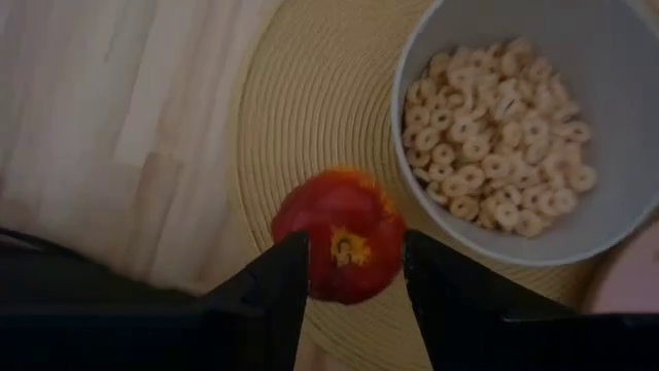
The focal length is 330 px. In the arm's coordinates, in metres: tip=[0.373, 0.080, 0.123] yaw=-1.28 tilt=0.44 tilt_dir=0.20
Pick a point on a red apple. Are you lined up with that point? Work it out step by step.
Red apple: pixel (340, 236)
Going straight down, the gripper lands at: (349, 238)
Gap right in the image ~ -0.004 m
Gap up in the image ~ 0.000 m
Image right, in the arm's axes = (cos(yaw), sin(yaw)) = (cos(-1.28), sin(-1.28)) = (0.287, -0.958)
Image up, in the arm's axes = (-sin(yaw), cos(yaw)) = (0.958, 0.287)
Move = gap right * image right + gap up * image up = -0.004 * (0.287, -0.958) + 0.000 * (0.958, 0.287) = (-0.001, 0.004) m
Goal = tip + move = (0.373, 0.080) + (-0.001, 0.004) = (0.372, 0.084) m
Distance to move = sqrt((-0.001)**2 + 0.004**2) = 0.004 m
Lined up (within 0.02 m)? 0.004 < 0.02, so yes
